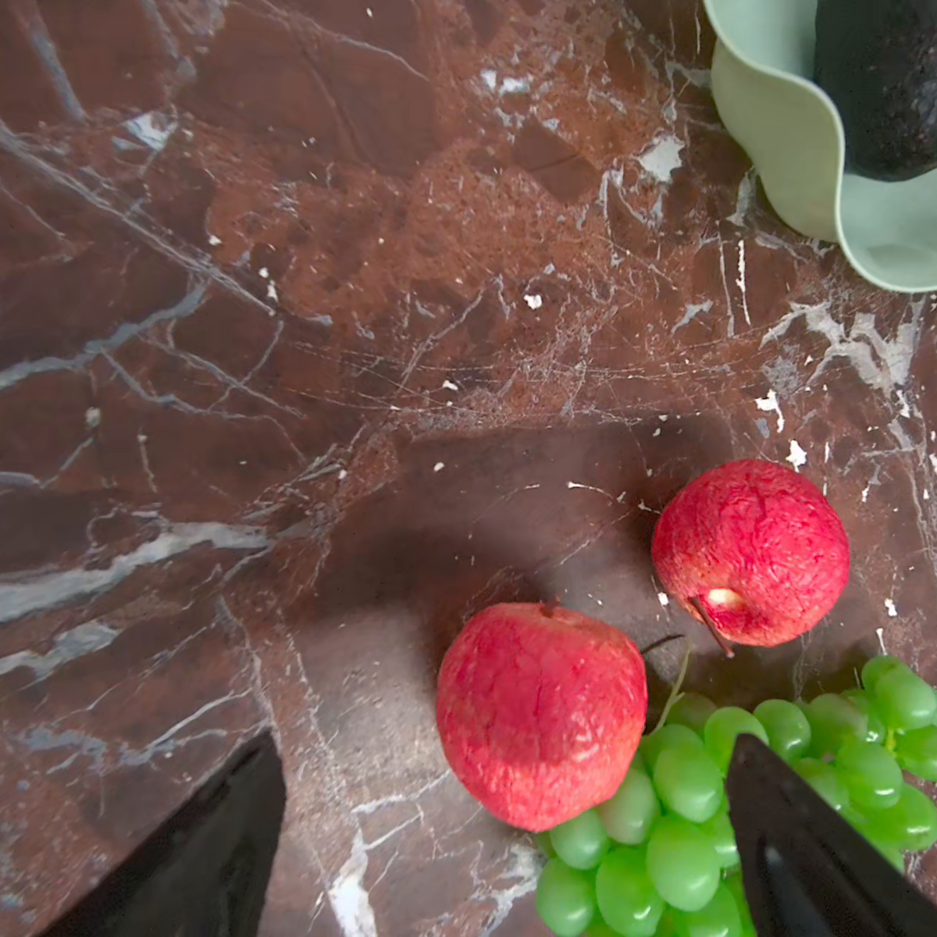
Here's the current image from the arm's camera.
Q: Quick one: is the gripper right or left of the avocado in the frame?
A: left
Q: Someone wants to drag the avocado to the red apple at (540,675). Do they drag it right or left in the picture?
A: left
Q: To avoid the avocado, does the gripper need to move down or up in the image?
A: down
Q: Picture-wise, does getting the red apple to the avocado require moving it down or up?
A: up
